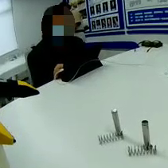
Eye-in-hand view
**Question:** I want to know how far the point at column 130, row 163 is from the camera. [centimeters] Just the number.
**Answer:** 25.3

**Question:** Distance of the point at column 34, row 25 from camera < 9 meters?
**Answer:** Yes.

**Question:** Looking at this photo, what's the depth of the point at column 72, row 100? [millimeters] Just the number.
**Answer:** 574

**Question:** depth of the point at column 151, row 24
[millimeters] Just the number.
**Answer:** 2473

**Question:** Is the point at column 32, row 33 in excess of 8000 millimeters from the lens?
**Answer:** No.

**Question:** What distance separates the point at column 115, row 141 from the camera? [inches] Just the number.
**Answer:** 12.5

